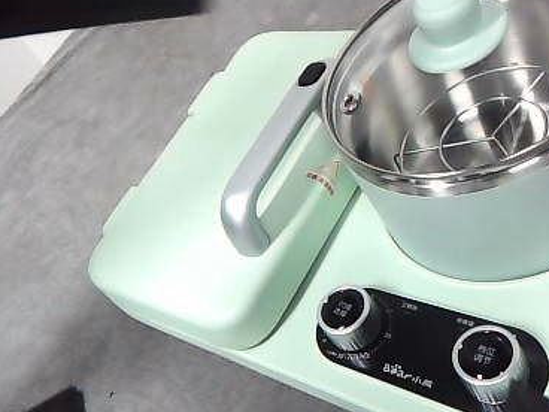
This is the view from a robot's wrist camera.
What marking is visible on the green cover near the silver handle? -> A triangular warning symbol with red text
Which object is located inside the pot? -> A metal wire rack
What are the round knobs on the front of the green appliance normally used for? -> They are used to adjust the settings of the appliance.
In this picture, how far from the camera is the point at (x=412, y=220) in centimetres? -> 34.6 centimeters.
